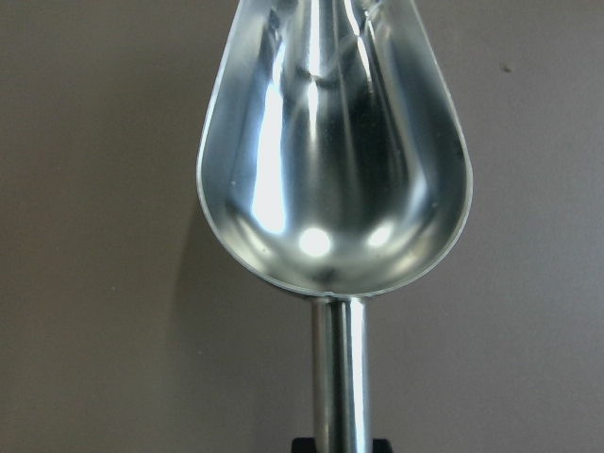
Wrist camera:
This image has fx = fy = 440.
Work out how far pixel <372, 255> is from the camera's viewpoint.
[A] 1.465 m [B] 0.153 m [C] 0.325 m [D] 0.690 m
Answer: B
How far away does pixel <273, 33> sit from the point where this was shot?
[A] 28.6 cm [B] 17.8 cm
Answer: B
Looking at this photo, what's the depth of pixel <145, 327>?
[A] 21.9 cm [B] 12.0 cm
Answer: A
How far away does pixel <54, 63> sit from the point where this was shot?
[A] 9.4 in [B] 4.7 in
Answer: A
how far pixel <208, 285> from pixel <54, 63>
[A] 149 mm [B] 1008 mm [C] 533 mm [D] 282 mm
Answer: A
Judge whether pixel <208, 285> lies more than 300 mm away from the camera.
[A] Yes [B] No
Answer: B
